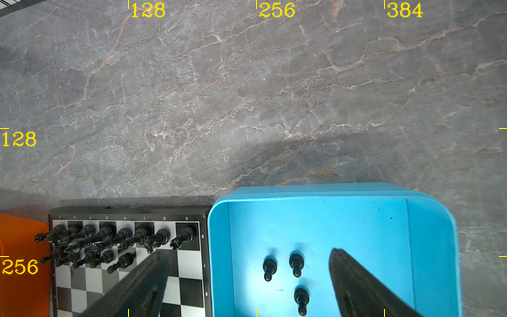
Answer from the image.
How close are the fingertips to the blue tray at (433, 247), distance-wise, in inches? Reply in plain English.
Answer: Around 6.0 inches to the blue tray at (433, 247).
